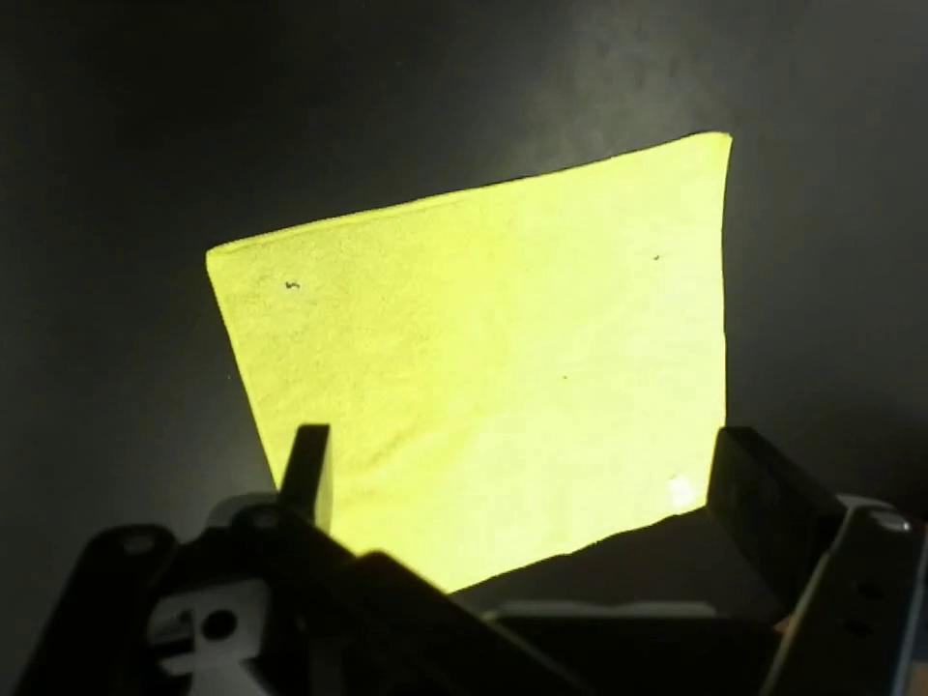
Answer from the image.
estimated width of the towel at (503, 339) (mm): 362
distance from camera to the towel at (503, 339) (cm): 49.8
